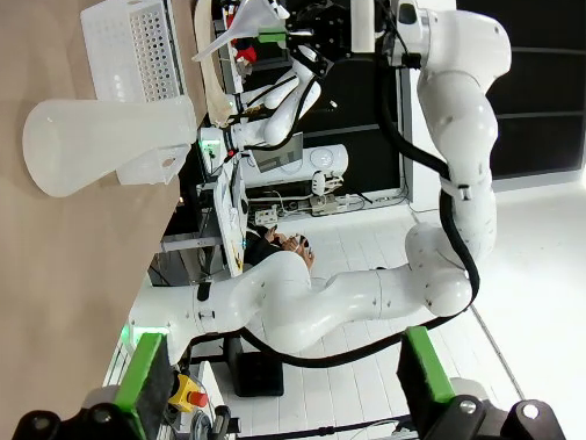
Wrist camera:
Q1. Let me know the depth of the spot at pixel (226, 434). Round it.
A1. 118 cm or so.

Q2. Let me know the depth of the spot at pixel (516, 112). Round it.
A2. 474 cm or so.

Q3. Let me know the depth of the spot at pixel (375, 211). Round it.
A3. 517 cm or so.

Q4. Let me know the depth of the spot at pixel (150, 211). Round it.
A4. 71 cm or so.

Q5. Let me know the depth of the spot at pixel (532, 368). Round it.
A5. 281 cm or so.

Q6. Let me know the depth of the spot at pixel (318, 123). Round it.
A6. 487 cm or so.

